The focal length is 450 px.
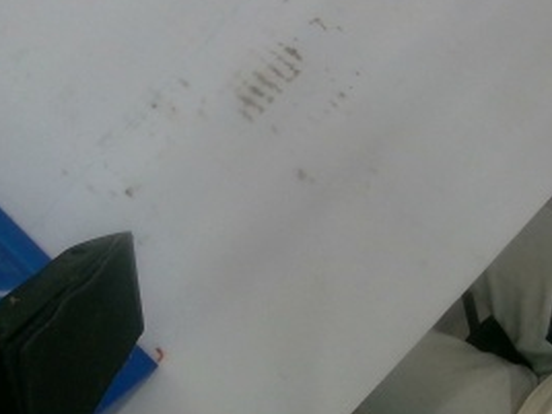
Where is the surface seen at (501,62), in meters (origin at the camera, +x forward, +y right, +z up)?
(0.366, 0.189, 0.121)

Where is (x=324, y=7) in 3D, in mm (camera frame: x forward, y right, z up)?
(380, 41, 169)

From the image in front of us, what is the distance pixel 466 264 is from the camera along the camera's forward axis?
0.355 metres

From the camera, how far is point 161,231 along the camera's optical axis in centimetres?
37.5

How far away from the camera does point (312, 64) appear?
37.7 centimetres

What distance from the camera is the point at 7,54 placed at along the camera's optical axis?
0.397m

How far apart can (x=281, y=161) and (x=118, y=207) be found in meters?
0.141

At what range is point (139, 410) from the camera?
36.5cm

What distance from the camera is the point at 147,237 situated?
14.79 inches

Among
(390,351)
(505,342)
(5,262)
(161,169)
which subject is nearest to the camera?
(5,262)

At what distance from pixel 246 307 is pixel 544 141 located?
28.2 cm

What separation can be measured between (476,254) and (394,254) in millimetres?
67

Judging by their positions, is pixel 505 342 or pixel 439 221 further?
pixel 505 342

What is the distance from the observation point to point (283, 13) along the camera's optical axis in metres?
0.382

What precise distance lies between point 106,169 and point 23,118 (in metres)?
0.085

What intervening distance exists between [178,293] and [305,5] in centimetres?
26.4

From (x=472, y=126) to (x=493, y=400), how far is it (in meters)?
0.280

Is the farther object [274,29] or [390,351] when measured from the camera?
[274,29]

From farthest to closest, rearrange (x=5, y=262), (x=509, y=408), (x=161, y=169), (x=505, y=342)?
(x=505, y=342) → (x=509, y=408) → (x=161, y=169) → (x=5, y=262)

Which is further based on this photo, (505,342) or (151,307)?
(505,342)

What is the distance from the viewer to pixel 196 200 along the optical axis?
1.231ft

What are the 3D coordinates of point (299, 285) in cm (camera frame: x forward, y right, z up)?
(36.4, 2.0, -6.4)

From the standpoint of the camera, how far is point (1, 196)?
15.26 inches
